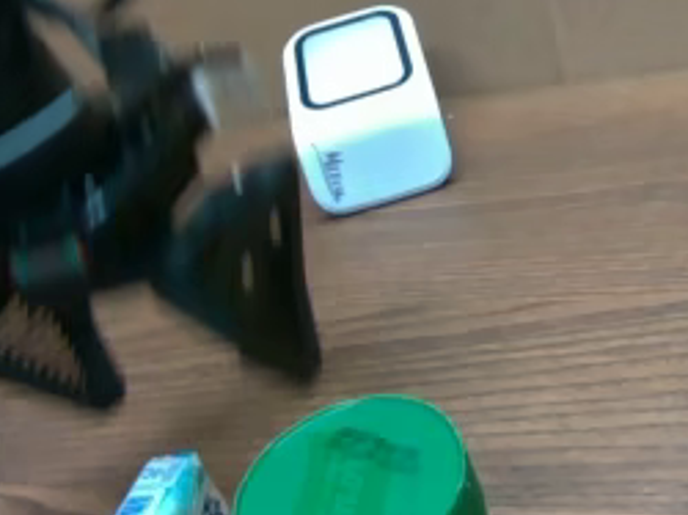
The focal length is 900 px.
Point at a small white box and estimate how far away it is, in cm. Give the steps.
Pixel: (367, 114)
Edge pixels: (293, 130), (433, 90)
Size in the image = sqrt((433 - 293)^2 + (130 - 90)^2) = 146 px
True size: about 8.8 cm
Depth = focal length * true size / size in the image = 900 * 8.8 / 146 = 54.2 cm
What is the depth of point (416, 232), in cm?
51.5
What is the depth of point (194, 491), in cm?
29.7
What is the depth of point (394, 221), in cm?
53.2
